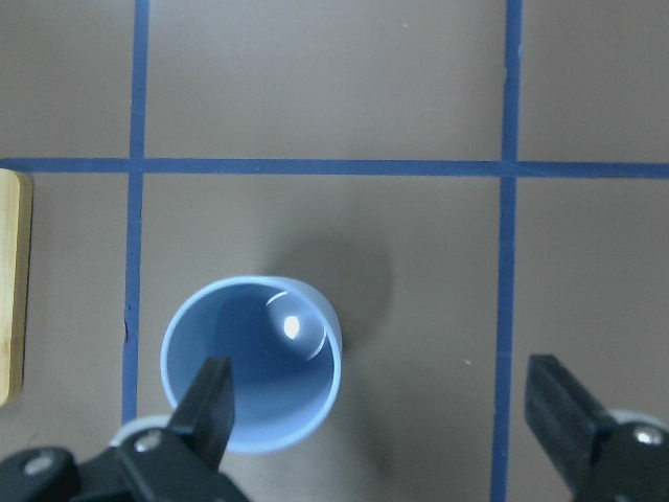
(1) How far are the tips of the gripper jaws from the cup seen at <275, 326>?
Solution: About 15.9 centimetres from the cup seen at <275, 326>.
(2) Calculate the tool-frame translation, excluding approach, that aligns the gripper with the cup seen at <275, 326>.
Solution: Go 5.7 centimetres left and 4.0 centimetres down.
